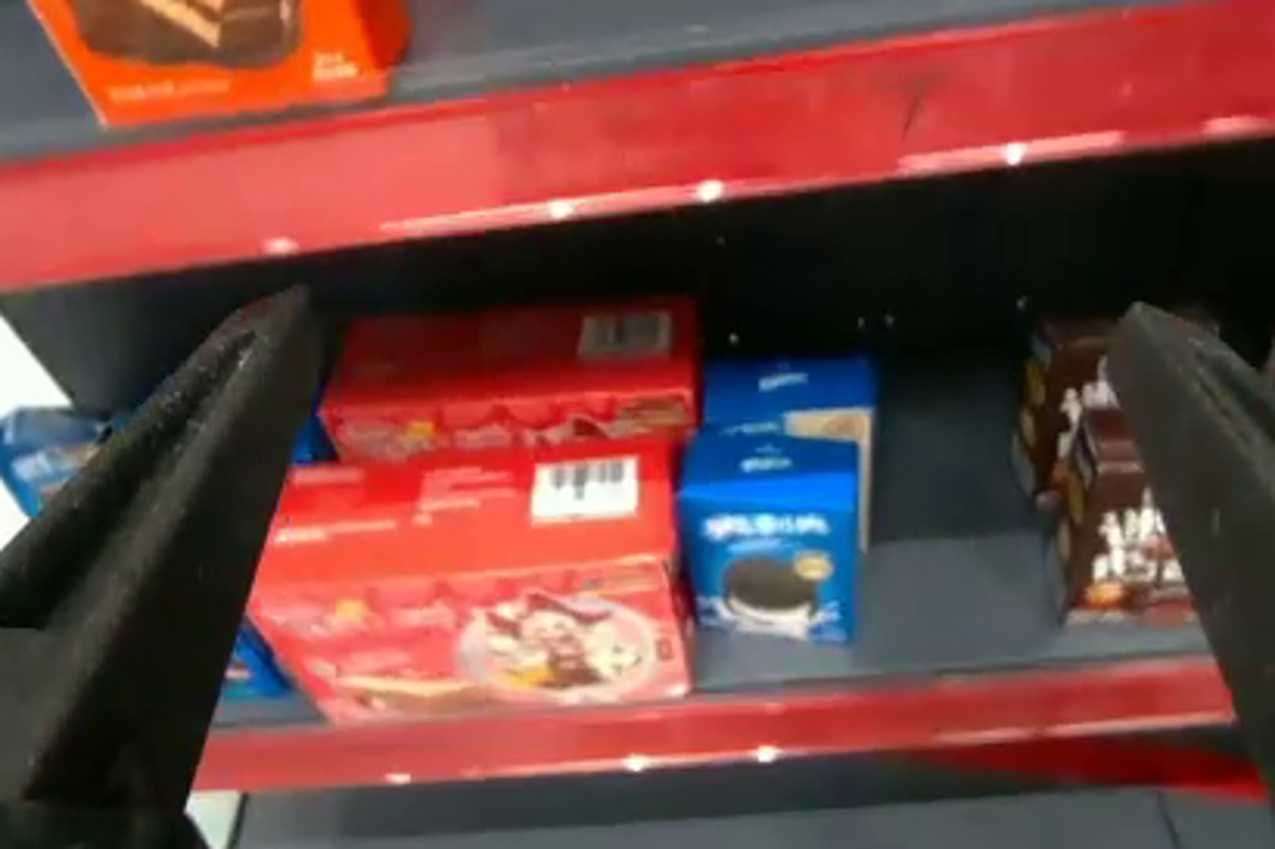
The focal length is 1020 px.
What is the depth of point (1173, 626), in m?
0.67
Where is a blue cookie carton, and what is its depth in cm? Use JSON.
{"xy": [769, 499], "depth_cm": 64.6}
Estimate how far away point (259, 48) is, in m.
0.31
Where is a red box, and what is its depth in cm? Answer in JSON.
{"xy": [464, 583], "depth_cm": 64.2}
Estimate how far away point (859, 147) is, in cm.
32.3
